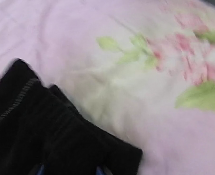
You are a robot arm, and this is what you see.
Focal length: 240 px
> Find the distance between the surface at x=71, y=75 and the camera. (in m) Answer in a sentence.
From where the picture was taken, the surface at x=71, y=75 is about 0.234 m away.
> Depth reading at the pink floral bedsheet near x=107, y=23, in m? Answer in a sentence.
The z-distance from the camera to the pink floral bedsheet near x=107, y=23 is 0.257 m.
> What's the camera depth reading for the surface at x=96, y=123, in m? Answer in a sentence.
The surface at x=96, y=123 sits 0.194 m from the camera.
> how far between the surface at x=96, y=123 and the surface at x=71, y=75
(in m) Answer in a sentence.
A string stretched from the surface at x=96, y=123 to the surface at x=71, y=75 would measure 0.062 m.
> When you look at this photo, can you tell me which of the two, the surface at x=207, y=143 or the surface at x=82, y=57, is positioned farther away from the camera that took it? Answer in a sentence.
Depth comparison of the surface at x=207, y=143 and the surface at x=82, y=57: the farther is the surface at x=82, y=57.
> How far from the pink floral bedsheet near x=107, y=23 is the surface at x=39, y=51, in m? Answer in a sentence.
The distance of the surface at x=39, y=51 from the pink floral bedsheet near x=107, y=23 is about 0.084 m.
> Depth estimate for the surface at x=95, y=33, please. (in m) Answer in a sentence.
From the lens, the surface at x=95, y=33 is about 0.254 m away.
> I'd like to know the distance between the surface at x=207, y=143 and the surface at x=33, y=97. (in m) Answer in a sentence.
The 3D distance between the surface at x=207, y=143 and the surface at x=33, y=97 comes to 0.125 m.
